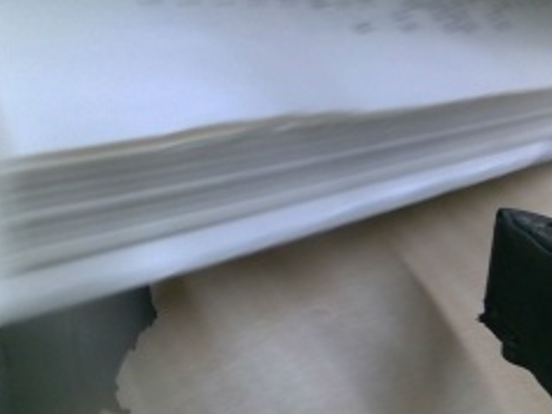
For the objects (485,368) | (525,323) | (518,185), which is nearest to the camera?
(525,323)

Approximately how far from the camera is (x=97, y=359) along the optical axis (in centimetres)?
7.9

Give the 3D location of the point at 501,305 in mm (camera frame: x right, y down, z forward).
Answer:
(40, 17, 89)

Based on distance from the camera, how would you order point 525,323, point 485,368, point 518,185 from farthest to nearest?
point 518,185
point 485,368
point 525,323

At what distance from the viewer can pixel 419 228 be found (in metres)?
0.130

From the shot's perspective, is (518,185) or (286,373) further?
(518,185)

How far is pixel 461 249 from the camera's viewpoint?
0.121 metres

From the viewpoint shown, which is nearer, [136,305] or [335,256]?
[136,305]

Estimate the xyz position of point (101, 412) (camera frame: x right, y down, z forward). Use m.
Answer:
(-0.027, 0.032, 0.079)

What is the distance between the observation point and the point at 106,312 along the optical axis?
8.0 cm

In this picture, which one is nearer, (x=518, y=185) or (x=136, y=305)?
(x=136, y=305)

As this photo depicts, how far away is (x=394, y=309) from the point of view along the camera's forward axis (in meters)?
0.118

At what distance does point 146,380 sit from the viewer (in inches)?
3.27

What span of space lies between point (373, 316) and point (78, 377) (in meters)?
0.066

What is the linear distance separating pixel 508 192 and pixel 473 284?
28mm

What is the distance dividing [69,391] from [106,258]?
0.020 meters

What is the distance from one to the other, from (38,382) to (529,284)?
77 millimetres

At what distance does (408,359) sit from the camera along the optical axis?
11.3cm

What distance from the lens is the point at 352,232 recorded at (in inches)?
4.97

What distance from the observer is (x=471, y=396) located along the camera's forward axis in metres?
0.112

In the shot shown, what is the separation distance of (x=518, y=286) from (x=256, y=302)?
0.053 m

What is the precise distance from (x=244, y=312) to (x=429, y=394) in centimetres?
4.4

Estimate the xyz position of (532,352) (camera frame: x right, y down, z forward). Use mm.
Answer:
(42, 24, 82)
